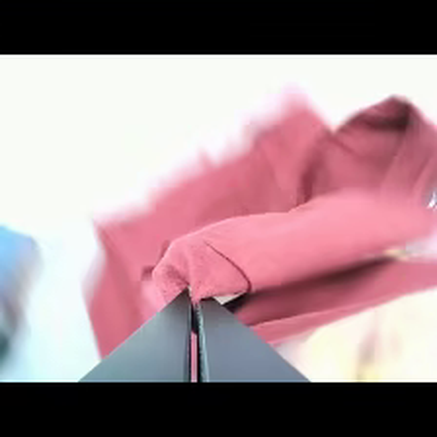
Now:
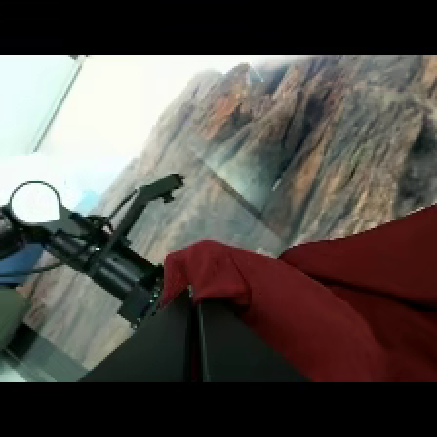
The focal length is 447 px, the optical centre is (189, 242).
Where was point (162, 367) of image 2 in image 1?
on the gripper
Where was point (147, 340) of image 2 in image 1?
on the gripper
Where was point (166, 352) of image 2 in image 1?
on the gripper
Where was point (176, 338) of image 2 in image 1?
on the gripper
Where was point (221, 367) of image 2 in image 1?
on the gripper
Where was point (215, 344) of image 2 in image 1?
on the gripper
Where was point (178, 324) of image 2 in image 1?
on the gripper
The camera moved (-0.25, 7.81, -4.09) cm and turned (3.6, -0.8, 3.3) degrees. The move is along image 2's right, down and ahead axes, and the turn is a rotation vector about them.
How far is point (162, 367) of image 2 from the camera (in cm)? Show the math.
In image 1: it moves with the camera, so can't triangulate
Estimated depth ≈ 10.5 cm
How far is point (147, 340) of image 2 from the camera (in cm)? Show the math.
In image 1: it moves with the camera, so can't triangulate
Estimated depth ≈ 12.0 cm
